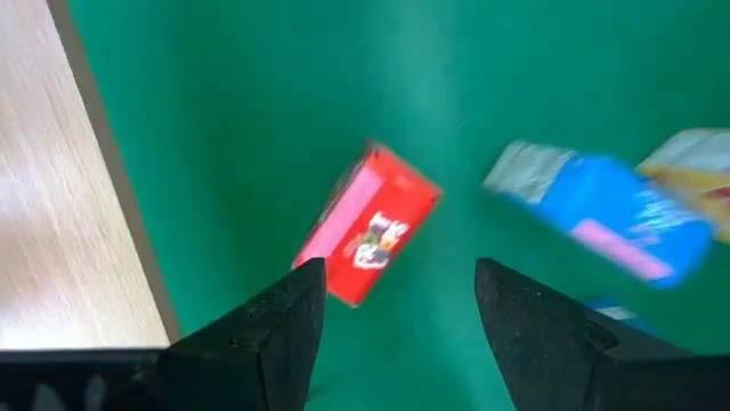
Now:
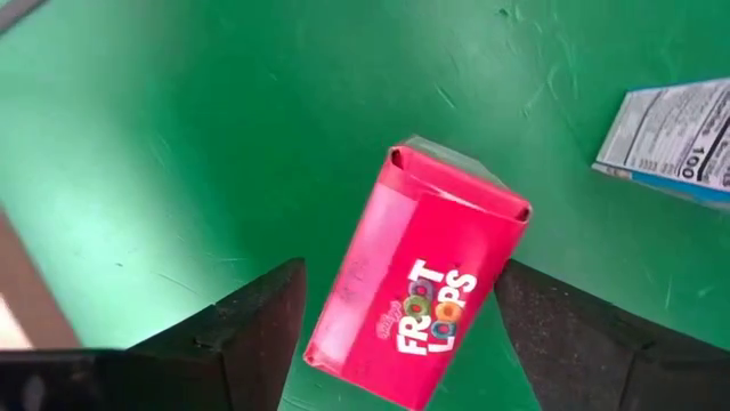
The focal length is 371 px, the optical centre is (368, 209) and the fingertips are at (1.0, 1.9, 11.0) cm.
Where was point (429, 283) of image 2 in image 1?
[380, 227]
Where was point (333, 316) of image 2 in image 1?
[318, 239]
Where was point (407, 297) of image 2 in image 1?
[366, 233]
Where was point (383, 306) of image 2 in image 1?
[352, 236]
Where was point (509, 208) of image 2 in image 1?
[430, 192]
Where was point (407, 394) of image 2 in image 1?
[352, 293]
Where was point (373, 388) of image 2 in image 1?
[333, 287]
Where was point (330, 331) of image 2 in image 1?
[315, 247]
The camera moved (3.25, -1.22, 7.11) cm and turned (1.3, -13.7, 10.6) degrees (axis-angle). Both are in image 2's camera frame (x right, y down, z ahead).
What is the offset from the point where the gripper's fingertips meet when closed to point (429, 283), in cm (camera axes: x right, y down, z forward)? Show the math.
In image 1: (380, 227)
Lens distortion: small
With the camera's turn undone = (380, 227) rotated by (-1.3, 13.7, -10.6) degrees = (475, 225)
Shift in y = 225 − 283 = -58 px
Pixels from centre = 225 − 209 = 16 px
Depth = (focal length × move down − pixels from centre × move ahead) ÷ shift = (371 × (-1.22) − 16 × 7.11) ÷ (-58) = (-452.62 − 113.76) ÷ (-58) = -566.38 ÷ (-58) = 9.8 cm
Right of the camera = (x − centre x) × depth ÷ focal length = (429 − 368) × 9.8 ÷ 371 = 1.6 cm
Down from the camera = (y − centre y) × depth ÷ focal length = (283 − 209) × 9.8 ÷ 371 = 2.0 cm
From the fingertips = (right, down, depth) − fingertips = (1.6, 2.0, 9.8) − (1.0, 1.9, 11.0) = (0.6, 0.1, -1.2) cm
Between the fingers? yes
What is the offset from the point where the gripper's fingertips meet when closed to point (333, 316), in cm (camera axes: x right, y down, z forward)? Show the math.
In image 1: (318, 239)
Lens distortion: small
With the camera's turn undone = (318, 239) rotated by (-1.3, 13.7, -10.6) degrees = (414, 248)
Shift in x = 414 − 333 = 81 px
Pixels from centre = 414 − 368 = 46 px
Depth = (focal length × move right − pixels from centre × move ahead) ÷ shift = (371 × 3.25 − 46 × 7.11) ÷ 81 = (1205.75 − 327.06) ÷ 81 = 878.69 ÷ 81 = 10.8 cm
Right of the camera = (x − centre x) × depth ÷ focal length = (333 − 368) × 10.8 ÷ 371 = -1.0 cm
Down from the camera = (y − centre y) × depth ÷ focal length = (316 − 209) × 10.8 ÷ 371 = 3.1 cm
From the fingertips = (right, down, depth) − fingertips = (-1.0, 3.1, 10.8) − (1.0, 1.9, 11.0) = (-2.0, 1.2, -0.2) cm
Between the fingers? maybe
